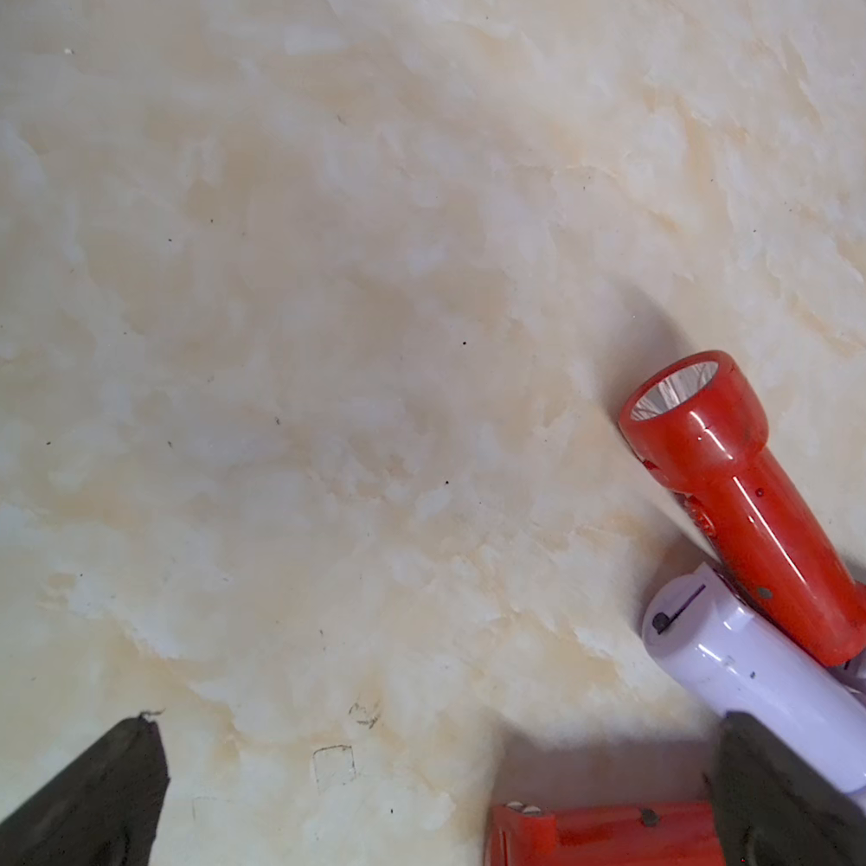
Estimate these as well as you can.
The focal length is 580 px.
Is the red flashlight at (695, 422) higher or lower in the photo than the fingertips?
Higher
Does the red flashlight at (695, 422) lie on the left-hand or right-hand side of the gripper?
right
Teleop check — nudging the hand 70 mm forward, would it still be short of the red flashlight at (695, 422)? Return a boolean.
True
